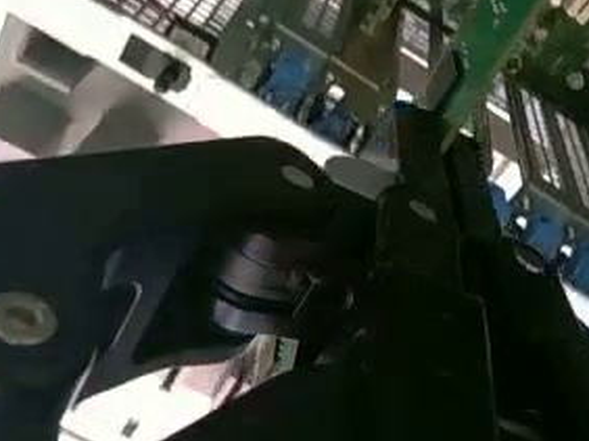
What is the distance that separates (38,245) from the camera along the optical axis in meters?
0.09

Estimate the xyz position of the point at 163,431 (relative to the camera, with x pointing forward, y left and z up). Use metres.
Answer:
(0.562, 0.085, -0.140)

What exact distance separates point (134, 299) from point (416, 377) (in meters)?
0.04

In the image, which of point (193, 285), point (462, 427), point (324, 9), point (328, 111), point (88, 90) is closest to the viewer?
point (462, 427)

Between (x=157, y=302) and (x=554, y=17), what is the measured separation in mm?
298

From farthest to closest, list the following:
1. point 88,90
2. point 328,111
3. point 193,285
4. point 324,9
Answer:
point 88,90, point 324,9, point 328,111, point 193,285

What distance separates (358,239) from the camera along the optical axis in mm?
125

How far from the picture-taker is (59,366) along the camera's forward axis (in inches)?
2.96

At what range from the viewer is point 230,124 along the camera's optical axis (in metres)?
0.24

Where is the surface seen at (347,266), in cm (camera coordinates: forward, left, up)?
(12.2, -0.8, -0.7)

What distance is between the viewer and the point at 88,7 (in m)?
0.23

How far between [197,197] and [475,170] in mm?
65

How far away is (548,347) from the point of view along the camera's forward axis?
0.10 m

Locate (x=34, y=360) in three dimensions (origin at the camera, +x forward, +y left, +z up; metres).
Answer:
(0.074, 0.022, -0.012)

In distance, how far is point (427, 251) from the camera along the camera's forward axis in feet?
0.38

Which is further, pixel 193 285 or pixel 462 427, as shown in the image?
pixel 193 285

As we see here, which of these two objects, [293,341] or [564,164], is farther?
[564,164]

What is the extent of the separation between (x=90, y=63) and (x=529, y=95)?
0.676 feet

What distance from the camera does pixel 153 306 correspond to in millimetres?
104

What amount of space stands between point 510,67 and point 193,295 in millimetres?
293

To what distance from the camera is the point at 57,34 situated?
232mm

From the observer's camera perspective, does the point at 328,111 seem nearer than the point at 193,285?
No

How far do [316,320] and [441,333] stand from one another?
0.03m
